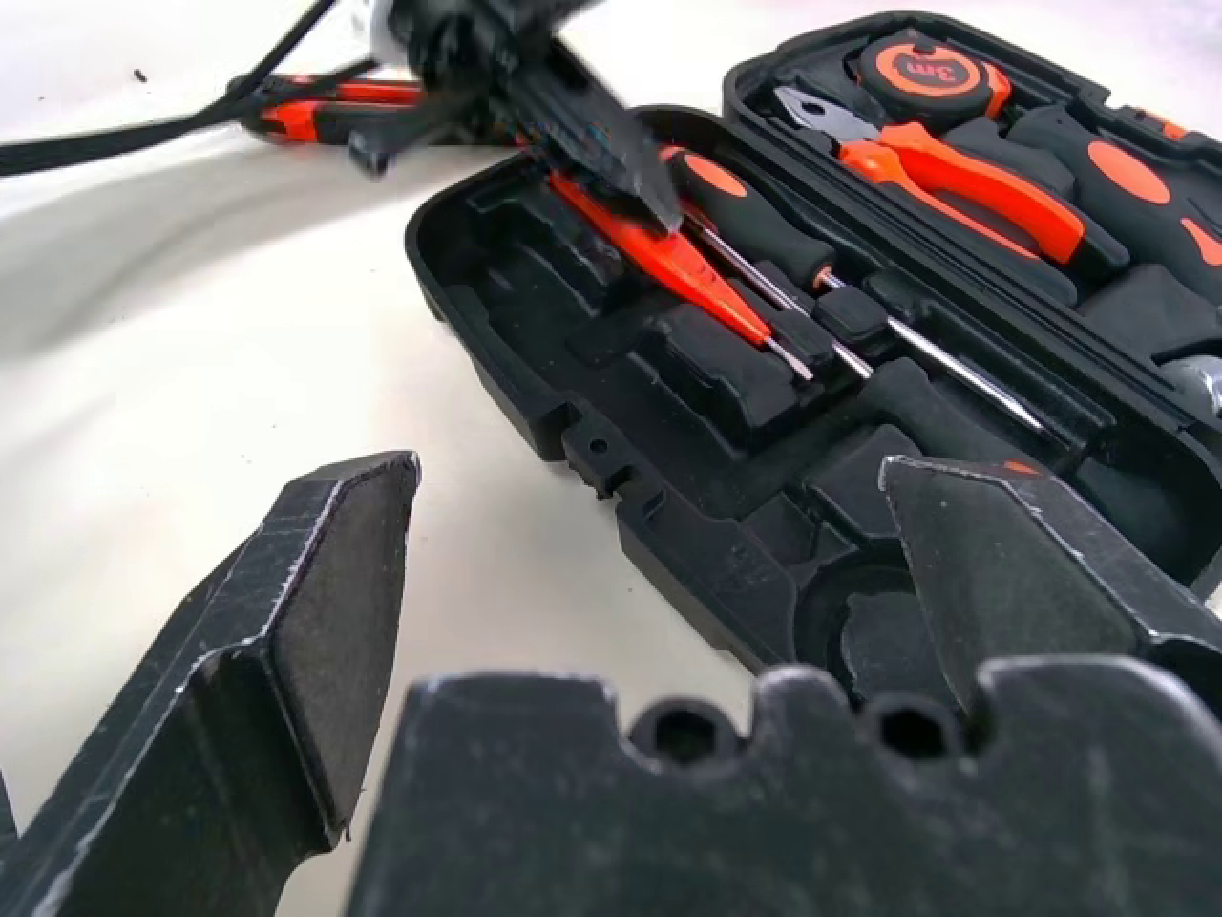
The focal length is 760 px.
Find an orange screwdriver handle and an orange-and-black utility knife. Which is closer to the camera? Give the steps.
Orange screwdriver handle: at (669, 258), depth: about 25.3 cm
Orange-and-black utility knife: at (902, 153), depth: about 28.8 cm
Comparison: 25.3 < 28.8
Closer: orange screwdriver handle
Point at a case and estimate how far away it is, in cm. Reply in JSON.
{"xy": [739, 472], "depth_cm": 22.8}
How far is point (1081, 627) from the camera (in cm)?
6.4
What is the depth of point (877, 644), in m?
0.18
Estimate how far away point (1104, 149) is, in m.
0.29
